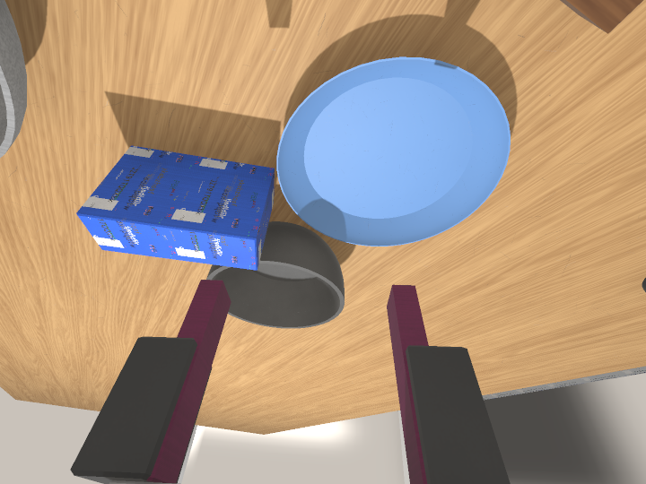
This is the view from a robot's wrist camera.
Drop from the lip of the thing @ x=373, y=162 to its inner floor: 1.7 cm
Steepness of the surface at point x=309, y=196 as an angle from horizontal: 44 deg
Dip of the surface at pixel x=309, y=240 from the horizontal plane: 72 deg
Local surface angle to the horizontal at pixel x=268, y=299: 76 deg
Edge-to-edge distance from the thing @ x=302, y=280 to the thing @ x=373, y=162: 1.0 cm
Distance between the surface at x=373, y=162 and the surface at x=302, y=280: 16.7 cm
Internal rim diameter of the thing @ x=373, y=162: 14.4 cm
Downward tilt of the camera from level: 39 deg
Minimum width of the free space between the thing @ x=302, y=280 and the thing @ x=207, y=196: 0.8 cm
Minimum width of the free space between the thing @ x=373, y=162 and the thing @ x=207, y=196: 0.7 cm
